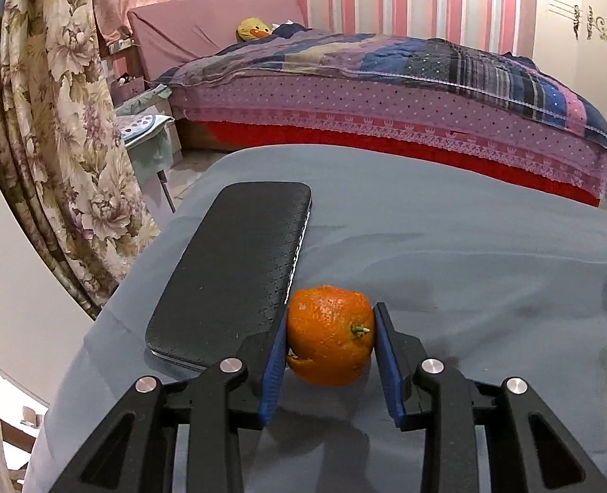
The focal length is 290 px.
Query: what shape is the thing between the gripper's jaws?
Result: round, like a slightly squashed ball
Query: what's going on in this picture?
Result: a black gripper with blue pads is holding a small orange fruit over a grey cloth-covered surface next to a flat black case, with a bed and a floral curtain in the background.
Query: Out of the spot at (418,389) and the black case near (233,271), which is closer in?
Result: spot at (418,389)
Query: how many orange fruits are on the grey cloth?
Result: there's just one.
